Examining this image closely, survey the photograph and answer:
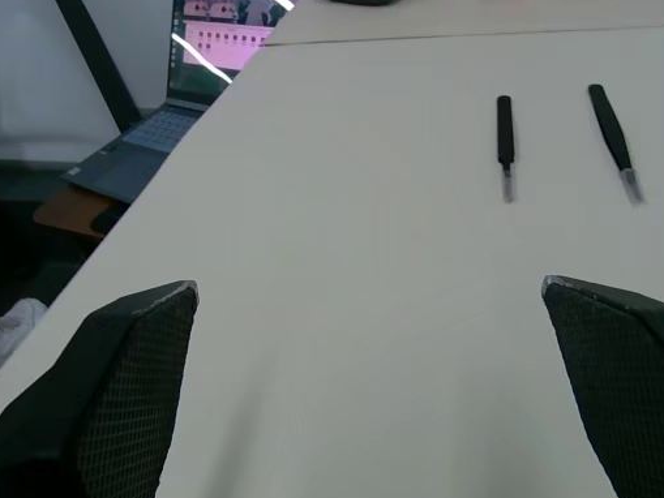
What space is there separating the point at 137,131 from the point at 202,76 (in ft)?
0.551

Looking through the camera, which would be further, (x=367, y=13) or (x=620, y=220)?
(x=367, y=13)

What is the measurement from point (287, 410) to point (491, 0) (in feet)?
1.412

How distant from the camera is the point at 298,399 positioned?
0.191 metres

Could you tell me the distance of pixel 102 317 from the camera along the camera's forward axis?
7.7cm

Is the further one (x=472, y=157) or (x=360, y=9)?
(x=360, y=9)

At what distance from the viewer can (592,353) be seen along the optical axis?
3.41 inches

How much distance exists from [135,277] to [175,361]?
0.182 metres

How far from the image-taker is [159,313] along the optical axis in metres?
0.083

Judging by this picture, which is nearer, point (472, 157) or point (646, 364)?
point (646, 364)

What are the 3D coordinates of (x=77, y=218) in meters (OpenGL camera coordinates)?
(-0.387, 0.047, -0.775)

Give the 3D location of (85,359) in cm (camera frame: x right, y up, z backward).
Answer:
(-3.2, -1.4, -6.7)

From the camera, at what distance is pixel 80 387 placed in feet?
0.203

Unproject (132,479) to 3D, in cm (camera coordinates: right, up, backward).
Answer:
(-2.7, -3.1, -7.0)

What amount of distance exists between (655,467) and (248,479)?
134mm

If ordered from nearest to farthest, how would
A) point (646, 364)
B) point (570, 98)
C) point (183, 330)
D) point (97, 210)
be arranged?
1. point (646, 364)
2. point (183, 330)
3. point (570, 98)
4. point (97, 210)

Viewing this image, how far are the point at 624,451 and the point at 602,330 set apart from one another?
0.060 feet

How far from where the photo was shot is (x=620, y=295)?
0.085 metres

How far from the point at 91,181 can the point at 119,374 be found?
83.5 centimetres

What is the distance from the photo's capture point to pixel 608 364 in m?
0.082

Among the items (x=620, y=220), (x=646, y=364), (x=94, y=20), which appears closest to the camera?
(x=646, y=364)

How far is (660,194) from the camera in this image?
239 mm

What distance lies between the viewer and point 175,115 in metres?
0.907
